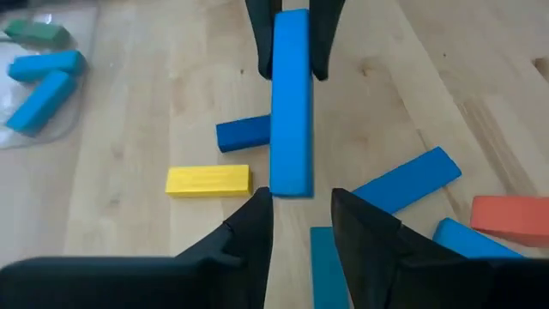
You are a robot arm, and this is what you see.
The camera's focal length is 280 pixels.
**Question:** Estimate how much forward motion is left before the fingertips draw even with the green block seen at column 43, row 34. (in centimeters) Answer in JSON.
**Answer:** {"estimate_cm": 26.4}

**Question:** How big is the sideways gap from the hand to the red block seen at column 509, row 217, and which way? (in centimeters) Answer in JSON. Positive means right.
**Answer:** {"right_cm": 16.0}

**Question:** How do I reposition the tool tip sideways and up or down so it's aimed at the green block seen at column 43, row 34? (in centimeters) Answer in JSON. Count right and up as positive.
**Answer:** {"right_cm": -29.2, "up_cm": 8.1}

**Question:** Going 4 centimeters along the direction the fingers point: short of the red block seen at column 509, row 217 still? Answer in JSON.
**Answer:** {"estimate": true}

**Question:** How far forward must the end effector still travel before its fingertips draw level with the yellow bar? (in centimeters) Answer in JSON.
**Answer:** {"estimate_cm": 11.9}

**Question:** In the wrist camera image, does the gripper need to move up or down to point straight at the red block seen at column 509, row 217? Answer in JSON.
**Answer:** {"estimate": "down"}

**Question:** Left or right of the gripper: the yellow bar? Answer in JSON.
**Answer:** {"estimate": "left"}

